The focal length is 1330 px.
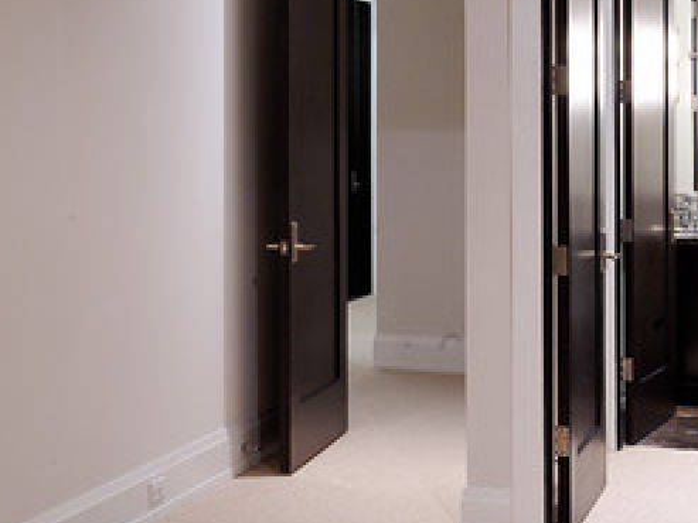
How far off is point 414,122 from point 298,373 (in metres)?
2.82

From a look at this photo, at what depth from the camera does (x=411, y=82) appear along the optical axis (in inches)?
303

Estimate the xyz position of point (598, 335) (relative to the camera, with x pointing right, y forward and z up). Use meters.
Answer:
(0.88, 4.73, -0.26)

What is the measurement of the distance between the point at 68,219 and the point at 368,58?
673 centimetres

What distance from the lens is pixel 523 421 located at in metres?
4.21

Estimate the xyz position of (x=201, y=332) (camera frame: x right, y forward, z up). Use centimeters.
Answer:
(-54, 493, -26)

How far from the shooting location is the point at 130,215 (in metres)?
4.41

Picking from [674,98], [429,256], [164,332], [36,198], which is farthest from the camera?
[429,256]

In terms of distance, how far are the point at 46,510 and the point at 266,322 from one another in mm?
1620

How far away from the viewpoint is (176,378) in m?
4.74

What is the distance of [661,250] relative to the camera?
598cm

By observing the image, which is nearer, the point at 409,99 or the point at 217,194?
the point at 217,194

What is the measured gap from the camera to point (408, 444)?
5672mm

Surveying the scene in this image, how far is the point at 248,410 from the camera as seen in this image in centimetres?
533

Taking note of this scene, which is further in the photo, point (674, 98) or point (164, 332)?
point (674, 98)

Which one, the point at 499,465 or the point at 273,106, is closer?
the point at 499,465

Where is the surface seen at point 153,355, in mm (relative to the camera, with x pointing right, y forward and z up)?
(-664, 4580, -317)

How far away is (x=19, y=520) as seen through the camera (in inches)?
152

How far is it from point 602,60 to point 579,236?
38.8 inches

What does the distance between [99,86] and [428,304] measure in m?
3.77

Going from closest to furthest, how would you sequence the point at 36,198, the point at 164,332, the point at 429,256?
the point at 36,198 → the point at 164,332 → the point at 429,256

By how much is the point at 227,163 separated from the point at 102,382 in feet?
3.88

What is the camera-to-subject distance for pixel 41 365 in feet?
13.0
